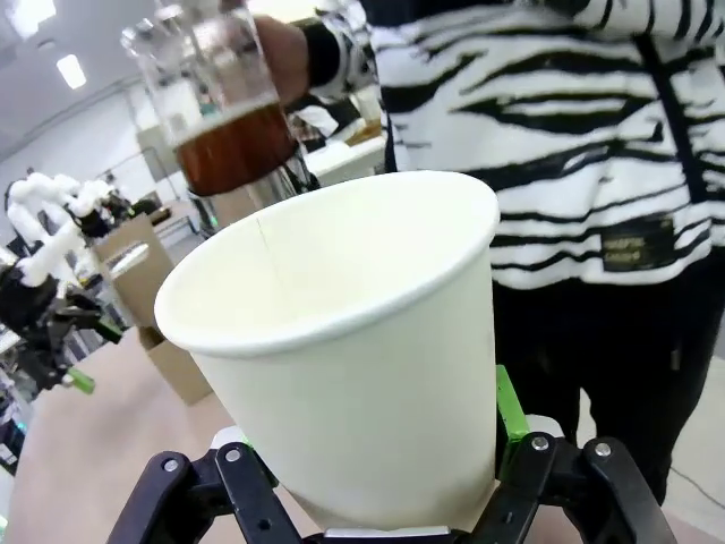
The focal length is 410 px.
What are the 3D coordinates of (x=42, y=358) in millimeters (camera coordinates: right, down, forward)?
(-367, 89, 366)

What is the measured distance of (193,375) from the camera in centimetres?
46.5

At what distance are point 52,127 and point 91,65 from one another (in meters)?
1.783

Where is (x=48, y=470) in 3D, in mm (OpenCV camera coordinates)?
(-461, 278, 430)

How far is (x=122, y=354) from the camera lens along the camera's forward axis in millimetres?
689

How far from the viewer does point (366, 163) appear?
5.542 feet

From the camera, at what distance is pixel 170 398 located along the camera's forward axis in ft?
1.637

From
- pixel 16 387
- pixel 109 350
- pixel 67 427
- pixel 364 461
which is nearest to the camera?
pixel 364 461

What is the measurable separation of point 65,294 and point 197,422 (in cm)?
24.8

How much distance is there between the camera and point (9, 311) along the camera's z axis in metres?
0.347

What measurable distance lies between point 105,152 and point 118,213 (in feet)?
13.343

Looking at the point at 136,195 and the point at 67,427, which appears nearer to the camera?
the point at 67,427

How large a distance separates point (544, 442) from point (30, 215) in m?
2.266

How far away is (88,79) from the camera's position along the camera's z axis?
3734 mm

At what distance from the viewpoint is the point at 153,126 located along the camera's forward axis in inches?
203.81

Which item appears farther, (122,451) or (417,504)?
(122,451)

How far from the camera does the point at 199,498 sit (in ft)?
0.294

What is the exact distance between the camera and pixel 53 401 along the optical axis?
616 mm

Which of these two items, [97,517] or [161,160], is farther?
[161,160]

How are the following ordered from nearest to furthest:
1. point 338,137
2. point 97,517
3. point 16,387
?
point 97,517, point 16,387, point 338,137

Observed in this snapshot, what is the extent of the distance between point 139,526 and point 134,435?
0.476 metres

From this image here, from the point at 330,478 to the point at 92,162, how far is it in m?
6.324

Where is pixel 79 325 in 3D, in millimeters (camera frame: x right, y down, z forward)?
(-360, 57, 438)
